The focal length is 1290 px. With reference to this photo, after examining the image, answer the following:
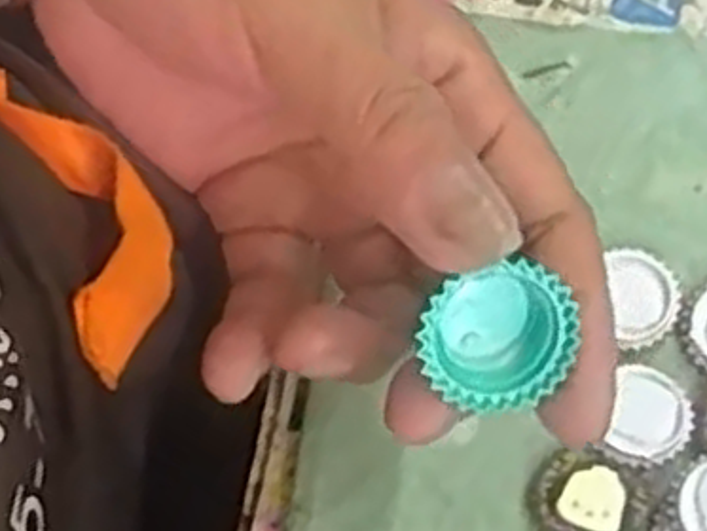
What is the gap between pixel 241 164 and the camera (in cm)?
30.4

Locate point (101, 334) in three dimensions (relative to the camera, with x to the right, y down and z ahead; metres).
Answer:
(-0.076, 0.021, 0.389)

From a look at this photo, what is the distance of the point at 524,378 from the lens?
259 mm

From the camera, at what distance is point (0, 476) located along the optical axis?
0.952 ft

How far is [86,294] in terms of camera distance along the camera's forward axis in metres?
0.390

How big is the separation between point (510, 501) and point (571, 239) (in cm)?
8.0

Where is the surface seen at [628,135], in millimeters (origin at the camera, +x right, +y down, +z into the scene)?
(76, -36, 359)

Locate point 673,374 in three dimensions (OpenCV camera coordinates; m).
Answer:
(0.082, 0.028, 0.330)

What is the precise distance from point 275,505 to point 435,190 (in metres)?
0.120

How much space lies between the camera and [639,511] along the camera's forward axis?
31.3 centimetres

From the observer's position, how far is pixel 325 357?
27.1 cm

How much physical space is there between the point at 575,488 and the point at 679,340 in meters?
0.050

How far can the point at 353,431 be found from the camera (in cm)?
32.4

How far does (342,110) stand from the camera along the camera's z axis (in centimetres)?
24.6

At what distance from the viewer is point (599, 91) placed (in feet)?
1.194

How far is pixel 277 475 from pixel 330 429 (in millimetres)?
20
